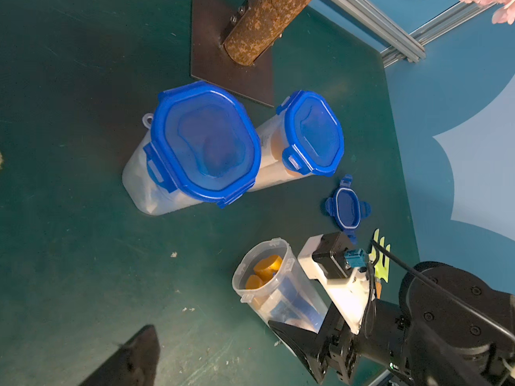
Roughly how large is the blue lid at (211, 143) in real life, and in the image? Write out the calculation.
Real size ≈ 8.4 cm
Edges: (151, 126), (260, 158)
Apparent size = √((260 − 151)² + (158 − 126)²) = 114 px
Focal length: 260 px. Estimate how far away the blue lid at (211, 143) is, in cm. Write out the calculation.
Distance = focal length × real size / apparent size = 260 × 8.4 / 114 = 19.2 cm
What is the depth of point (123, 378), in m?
0.072
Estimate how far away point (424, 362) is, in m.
0.081
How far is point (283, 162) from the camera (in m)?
0.287
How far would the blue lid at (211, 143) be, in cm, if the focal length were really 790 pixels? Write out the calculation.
Distance = focal length × real size / apparent size = 790 × 8.4 / 114 = 58.2 cm
